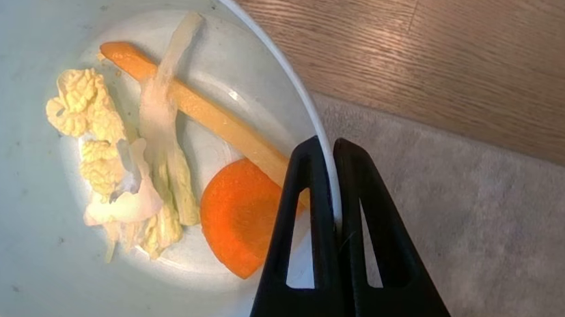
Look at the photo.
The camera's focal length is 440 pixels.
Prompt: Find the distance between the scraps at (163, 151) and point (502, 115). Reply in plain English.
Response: Taking depth into account, the scraps at (163, 151) and point (502, 115) are 740 mm apart.

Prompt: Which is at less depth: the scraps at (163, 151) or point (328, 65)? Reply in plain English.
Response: Looking at the scraps at (163, 151) and point (328, 65), what sits nearer the lens is the scraps at (163, 151).

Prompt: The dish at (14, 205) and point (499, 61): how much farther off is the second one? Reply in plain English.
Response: Seen from the camera, point (499, 61) lies further off than the dish at (14, 205) by about 600 mm.

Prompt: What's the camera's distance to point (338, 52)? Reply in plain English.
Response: In camera coordinates, point (338, 52) has a depth of 797 mm.

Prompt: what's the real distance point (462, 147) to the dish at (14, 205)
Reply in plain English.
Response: Between point (462, 147) and the dish at (14, 205), the distance is 742 mm.

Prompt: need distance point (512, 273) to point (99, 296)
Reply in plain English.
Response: The direct distance between point (512, 273) and point (99, 296) works out to 787 mm.

